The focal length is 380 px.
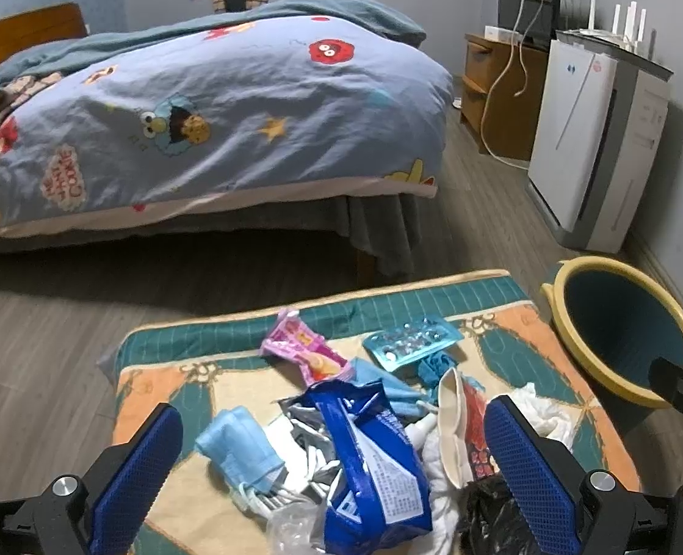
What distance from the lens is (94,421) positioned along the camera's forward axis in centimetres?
55.3

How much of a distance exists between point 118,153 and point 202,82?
230 millimetres

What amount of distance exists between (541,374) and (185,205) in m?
0.64

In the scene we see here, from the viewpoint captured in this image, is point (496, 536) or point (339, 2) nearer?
point (496, 536)

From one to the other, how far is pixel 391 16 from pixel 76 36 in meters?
2.59

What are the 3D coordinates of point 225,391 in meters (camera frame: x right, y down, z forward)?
(-0.120, 0.117, 0.362)

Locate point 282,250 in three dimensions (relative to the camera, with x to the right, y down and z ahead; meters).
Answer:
(-0.146, -0.069, 0.931)

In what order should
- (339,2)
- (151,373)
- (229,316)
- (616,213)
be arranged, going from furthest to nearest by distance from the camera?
(616,213) → (339,2) → (229,316) → (151,373)

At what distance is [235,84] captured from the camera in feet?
1.89

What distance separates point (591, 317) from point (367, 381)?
427mm

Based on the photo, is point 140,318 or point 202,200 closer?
point 202,200

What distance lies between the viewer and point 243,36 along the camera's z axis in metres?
0.61

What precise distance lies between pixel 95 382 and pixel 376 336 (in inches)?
23.36

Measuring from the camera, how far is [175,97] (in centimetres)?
59.1

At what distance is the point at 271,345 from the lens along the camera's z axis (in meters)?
0.38

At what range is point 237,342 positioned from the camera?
401mm

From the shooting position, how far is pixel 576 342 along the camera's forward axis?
0.36m

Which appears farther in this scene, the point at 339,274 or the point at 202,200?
the point at 339,274

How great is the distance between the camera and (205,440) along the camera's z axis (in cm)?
26.9

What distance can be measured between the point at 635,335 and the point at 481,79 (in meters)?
1.30

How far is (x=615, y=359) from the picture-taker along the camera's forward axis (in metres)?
0.52

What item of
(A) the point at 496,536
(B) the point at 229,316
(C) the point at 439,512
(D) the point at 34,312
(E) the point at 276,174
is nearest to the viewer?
(A) the point at 496,536

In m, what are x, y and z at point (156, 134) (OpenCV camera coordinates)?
(-0.348, -0.276, 0.616)
